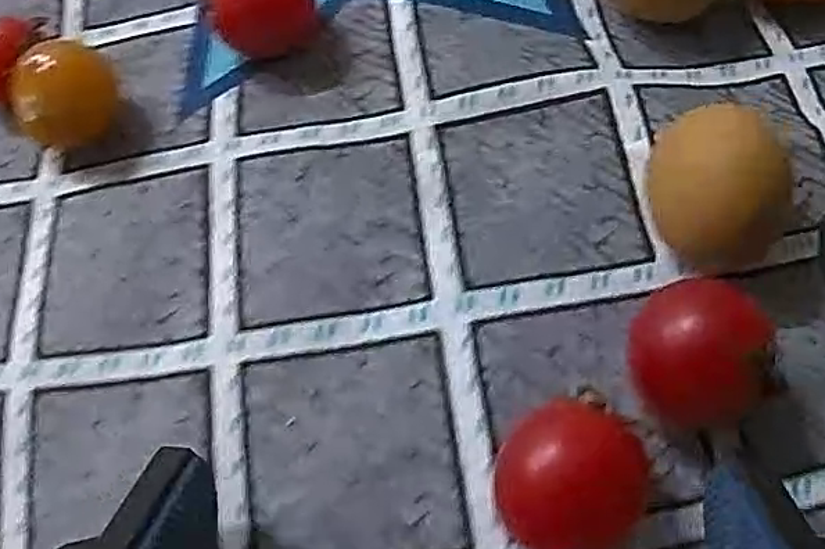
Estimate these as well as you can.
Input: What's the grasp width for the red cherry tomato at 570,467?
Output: 2.1 cm.
